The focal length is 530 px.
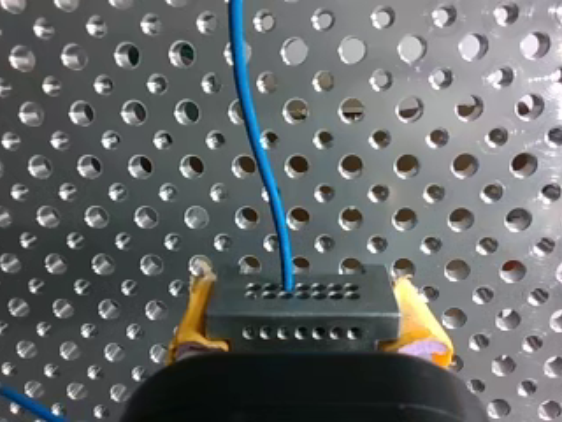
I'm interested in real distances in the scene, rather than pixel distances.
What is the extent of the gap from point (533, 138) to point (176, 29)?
13.0 cm

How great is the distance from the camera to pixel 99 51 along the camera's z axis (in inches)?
7.66

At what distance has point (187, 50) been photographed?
0.19m

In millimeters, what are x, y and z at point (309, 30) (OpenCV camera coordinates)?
(10, -62, 184)

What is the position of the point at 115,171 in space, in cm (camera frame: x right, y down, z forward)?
(-6.4, -1.5, 20.6)

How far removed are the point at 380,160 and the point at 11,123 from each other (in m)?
0.14

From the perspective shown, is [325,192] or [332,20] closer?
[332,20]

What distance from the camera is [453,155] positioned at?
0.618ft

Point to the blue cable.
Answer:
(255,132)

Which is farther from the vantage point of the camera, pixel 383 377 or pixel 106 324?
pixel 106 324

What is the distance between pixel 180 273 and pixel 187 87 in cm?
7.3

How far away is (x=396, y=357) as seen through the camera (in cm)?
8.1

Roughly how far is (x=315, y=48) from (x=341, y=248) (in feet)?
0.24

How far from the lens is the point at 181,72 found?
0.19 metres

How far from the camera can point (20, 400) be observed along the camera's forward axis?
23.8 centimetres

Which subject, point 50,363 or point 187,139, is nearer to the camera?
point 187,139

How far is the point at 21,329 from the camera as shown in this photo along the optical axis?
23.1 cm

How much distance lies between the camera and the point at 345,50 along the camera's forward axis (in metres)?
0.18
